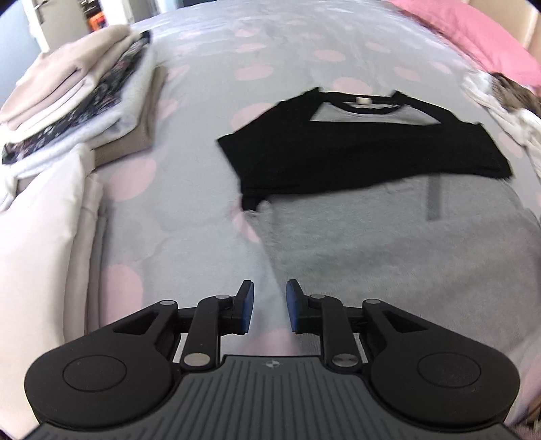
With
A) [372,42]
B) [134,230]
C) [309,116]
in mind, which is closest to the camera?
[134,230]

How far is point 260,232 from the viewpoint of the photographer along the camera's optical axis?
0.237 m

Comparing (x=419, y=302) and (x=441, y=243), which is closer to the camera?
(x=419, y=302)

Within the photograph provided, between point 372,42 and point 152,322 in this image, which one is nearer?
point 152,322

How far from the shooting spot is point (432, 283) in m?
0.203

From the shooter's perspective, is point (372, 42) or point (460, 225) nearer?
point (460, 225)

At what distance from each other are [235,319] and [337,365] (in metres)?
0.050

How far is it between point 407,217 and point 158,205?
0.895 feet

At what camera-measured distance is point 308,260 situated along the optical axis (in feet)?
0.721

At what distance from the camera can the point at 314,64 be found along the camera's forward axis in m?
0.423

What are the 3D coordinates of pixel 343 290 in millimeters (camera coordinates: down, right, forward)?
(54, 61, 205)

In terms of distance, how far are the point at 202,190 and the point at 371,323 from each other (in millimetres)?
235

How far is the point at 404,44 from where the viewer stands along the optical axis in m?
0.534

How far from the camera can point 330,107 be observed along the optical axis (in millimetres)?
324

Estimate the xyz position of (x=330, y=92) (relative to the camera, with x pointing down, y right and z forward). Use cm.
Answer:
(-20.7, 9.0, 34.4)

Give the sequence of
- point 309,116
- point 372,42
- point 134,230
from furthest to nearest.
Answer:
point 372,42, point 309,116, point 134,230

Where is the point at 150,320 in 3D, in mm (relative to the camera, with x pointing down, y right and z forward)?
(35, -46, 83)

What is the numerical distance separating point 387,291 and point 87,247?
0.285 meters

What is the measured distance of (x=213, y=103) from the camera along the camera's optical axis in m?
0.358

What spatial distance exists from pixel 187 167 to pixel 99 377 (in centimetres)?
27.7

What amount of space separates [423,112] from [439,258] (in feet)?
0.851

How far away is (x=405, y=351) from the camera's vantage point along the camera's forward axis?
0.058 metres

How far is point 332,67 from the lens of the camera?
1.363 feet
